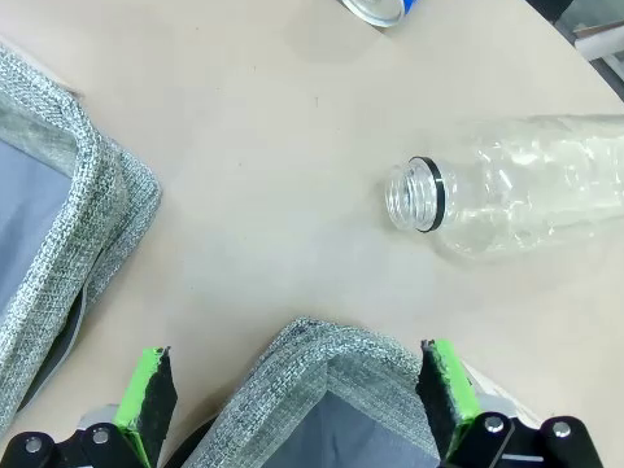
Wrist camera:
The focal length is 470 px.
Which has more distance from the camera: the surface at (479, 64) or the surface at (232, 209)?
surface at (479, 64)
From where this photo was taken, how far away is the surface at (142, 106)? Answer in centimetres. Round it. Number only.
26
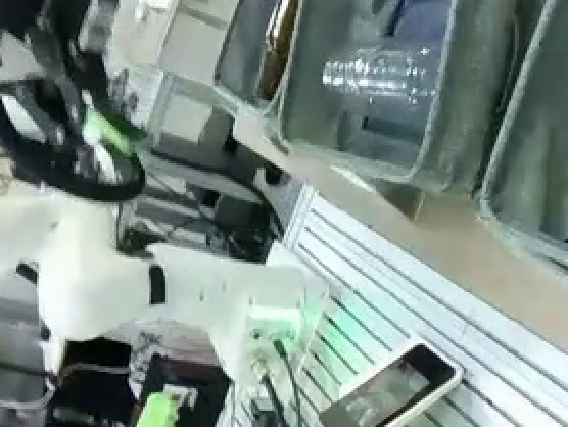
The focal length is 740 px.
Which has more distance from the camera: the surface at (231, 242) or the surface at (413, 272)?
surface at (231, 242)
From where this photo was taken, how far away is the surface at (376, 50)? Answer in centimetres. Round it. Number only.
79
